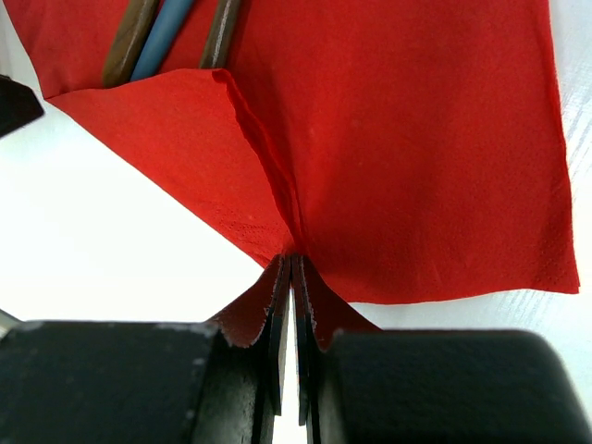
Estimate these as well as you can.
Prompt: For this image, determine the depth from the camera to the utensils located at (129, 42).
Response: 13.8 cm

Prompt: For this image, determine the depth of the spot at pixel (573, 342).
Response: 12.2 cm

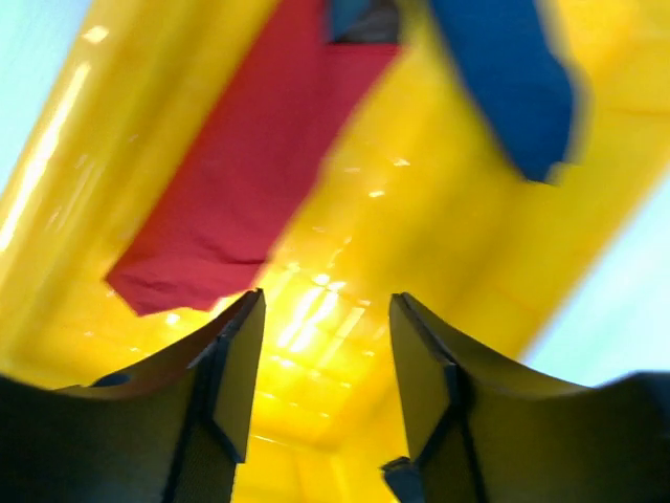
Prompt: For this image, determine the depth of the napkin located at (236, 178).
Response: 18.8 cm

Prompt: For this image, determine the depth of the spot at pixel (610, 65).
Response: 23.7 cm

